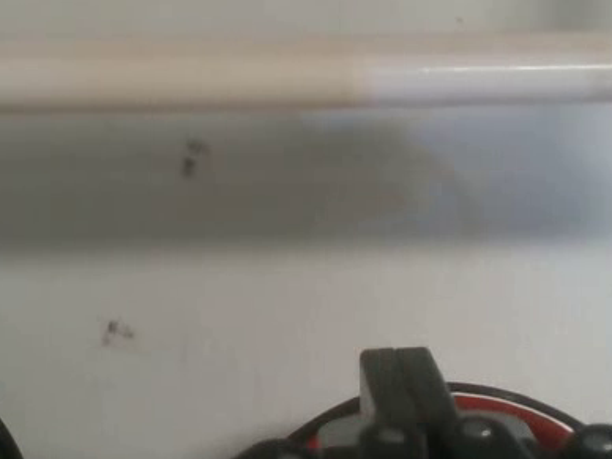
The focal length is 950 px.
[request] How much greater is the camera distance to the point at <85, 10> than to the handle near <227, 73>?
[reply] Around 13.9 cm deeper.
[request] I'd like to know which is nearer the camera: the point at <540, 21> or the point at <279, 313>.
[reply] Should be the point at <279, 313>.
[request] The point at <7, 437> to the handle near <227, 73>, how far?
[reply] Roughly 12.7 cm in a straight line.
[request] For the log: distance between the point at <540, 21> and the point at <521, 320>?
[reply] 12.8 cm
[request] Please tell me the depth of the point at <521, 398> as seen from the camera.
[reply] I'd say 33.1 cm.
